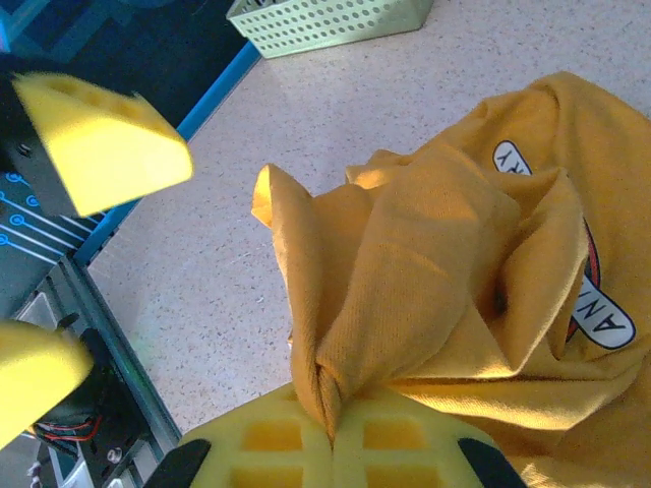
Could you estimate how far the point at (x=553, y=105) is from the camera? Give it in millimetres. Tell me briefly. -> The point at (x=553, y=105) has a depth from the camera of 254 mm.
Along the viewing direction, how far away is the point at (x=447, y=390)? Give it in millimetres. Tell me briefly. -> The point at (x=447, y=390) sits 124 mm from the camera.
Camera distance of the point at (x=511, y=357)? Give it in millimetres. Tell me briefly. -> Measured from the camera, the point at (x=511, y=357) is 130 mm away.
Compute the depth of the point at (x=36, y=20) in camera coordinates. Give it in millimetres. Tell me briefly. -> In this image, the depth of the point at (x=36, y=20) is roughly 520 mm.
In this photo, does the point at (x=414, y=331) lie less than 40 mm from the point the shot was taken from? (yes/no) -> no
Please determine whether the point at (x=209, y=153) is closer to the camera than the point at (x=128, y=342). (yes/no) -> no
